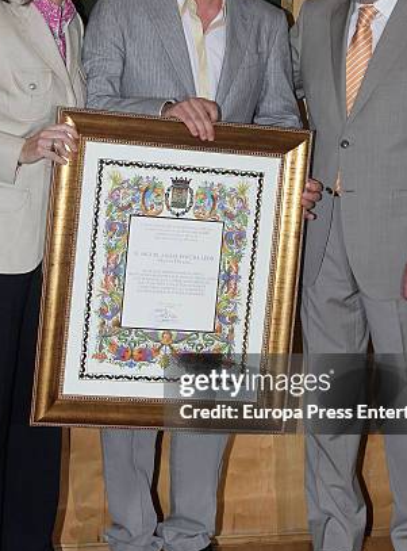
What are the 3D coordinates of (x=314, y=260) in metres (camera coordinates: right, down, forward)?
(0.31, -0.04, 3.66)

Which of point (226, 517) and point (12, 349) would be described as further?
point (226, 517)

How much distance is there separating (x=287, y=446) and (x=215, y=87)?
1.29 metres

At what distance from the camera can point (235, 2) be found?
3.57 meters

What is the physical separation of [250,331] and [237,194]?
358mm

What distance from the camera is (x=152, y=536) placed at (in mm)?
3706

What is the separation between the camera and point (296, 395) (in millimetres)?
3812

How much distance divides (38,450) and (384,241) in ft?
3.52

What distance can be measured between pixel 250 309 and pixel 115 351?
1.20 ft

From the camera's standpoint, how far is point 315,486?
3.81 m

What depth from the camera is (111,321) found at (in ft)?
10.9

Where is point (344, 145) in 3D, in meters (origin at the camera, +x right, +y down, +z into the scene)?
(0.38, -0.35, 3.55)

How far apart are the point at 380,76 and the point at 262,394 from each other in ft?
2.97

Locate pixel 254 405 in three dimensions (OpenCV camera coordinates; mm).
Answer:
(135, 340, 3453)

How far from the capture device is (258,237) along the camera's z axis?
3.38m

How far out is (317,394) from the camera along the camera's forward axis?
3.81 m

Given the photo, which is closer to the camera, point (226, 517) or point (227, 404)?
point (227, 404)

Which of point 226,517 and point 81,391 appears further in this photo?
point 226,517

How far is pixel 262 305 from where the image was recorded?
342 cm

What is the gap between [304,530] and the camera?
168 inches

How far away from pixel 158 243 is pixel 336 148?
60 cm
